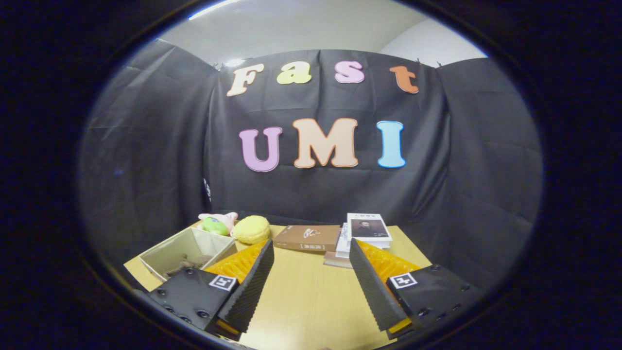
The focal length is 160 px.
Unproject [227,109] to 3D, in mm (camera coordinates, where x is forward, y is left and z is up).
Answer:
(931, 637, 601)

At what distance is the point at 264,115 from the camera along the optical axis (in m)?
0.920

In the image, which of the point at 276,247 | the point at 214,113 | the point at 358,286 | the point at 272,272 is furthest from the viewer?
the point at 214,113

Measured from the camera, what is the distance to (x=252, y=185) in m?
1.021

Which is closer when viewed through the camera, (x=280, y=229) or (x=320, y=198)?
(x=280, y=229)

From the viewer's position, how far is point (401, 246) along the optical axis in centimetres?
57.8

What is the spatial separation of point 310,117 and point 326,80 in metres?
0.321

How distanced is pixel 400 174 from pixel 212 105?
1.434 meters

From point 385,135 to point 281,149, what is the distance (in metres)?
0.634

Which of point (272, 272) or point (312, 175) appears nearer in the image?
point (272, 272)

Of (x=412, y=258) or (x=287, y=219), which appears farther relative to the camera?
(x=287, y=219)

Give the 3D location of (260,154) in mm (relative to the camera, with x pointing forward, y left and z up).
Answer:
(978, 349, 199)

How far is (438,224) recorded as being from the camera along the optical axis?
32.04 inches

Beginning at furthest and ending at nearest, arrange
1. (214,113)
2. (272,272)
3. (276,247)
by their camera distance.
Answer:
1. (214,113)
2. (276,247)
3. (272,272)

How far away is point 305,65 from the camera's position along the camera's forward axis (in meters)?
0.806

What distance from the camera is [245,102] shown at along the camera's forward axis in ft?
3.000

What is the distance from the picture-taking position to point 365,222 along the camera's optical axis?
65.8cm

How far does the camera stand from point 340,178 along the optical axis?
3.073 ft

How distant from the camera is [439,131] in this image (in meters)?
0.716

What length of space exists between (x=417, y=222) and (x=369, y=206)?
37.1 centimetres

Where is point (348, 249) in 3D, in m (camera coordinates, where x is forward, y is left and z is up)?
(0.514, -0.120, -0.278)

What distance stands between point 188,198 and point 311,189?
2.745 ft

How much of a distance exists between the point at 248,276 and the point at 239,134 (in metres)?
1.099
